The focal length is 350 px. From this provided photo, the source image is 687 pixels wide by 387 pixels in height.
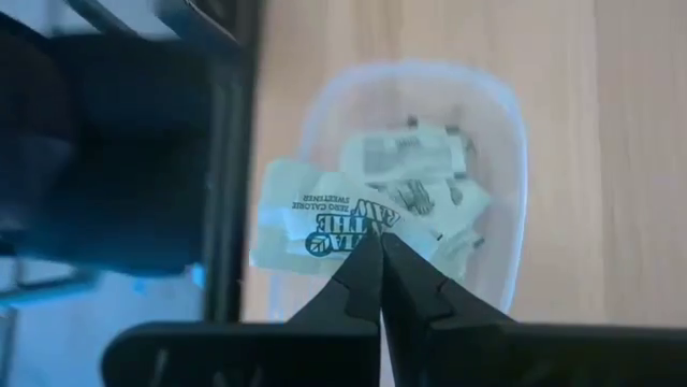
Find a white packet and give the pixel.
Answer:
(312, 228)

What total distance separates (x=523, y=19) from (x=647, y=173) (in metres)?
0.095

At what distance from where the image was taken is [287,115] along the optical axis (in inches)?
8.68

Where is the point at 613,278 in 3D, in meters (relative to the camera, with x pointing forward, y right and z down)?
(0.153, 0.120, 0.038)

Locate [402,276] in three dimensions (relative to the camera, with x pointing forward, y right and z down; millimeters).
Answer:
(74, 13, 18)

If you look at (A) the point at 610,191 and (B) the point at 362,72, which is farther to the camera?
(B) the point at 362,72

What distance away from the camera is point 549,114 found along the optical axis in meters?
0.170

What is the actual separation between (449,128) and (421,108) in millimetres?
20

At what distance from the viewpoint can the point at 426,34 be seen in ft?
0.639

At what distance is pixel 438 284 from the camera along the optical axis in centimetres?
7.1

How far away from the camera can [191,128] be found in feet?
1.439

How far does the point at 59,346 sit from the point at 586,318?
4.625ft

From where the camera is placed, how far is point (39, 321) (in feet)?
3.635

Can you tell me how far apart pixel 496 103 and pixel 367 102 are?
6.9 cm

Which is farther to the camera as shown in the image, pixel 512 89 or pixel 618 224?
pixel 512 89

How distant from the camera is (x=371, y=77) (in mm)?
203

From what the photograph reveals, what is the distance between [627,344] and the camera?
34 mm
